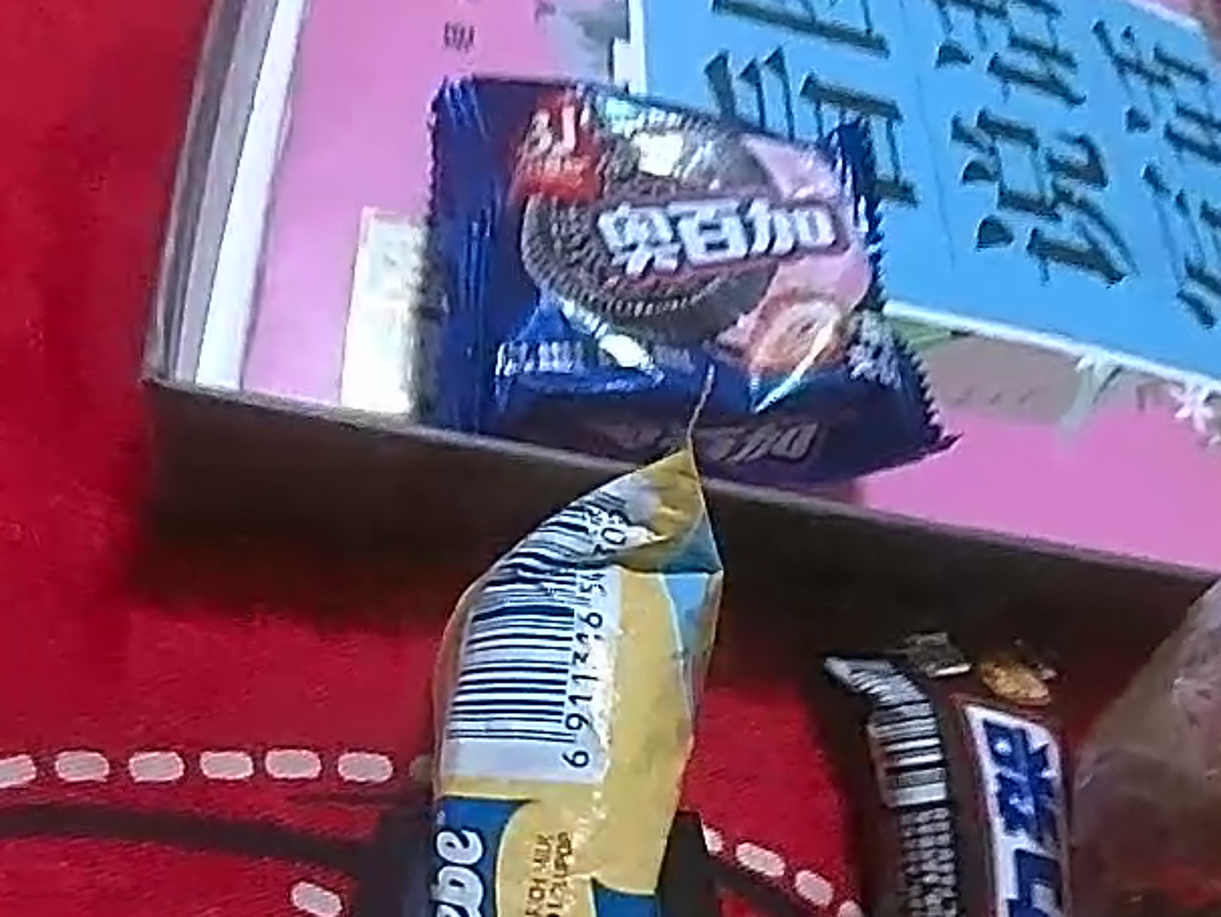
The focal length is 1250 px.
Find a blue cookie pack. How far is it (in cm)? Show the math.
Position in the image: (647, 271)
Edges: (429, 242), (886, 318)
Size in pixels = √((886 - 429)² + (318 - 242)²) = 463 px
True size ≈ 6.2 cm
Depth = focal length · true size / size in pixels = 1250 · 6.2 / 463 = 16.7 cm
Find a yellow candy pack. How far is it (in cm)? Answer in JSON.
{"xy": [579, 643], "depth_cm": 11.2}
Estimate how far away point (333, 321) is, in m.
0.170
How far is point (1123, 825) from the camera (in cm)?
14.9
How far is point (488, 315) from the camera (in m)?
0.151
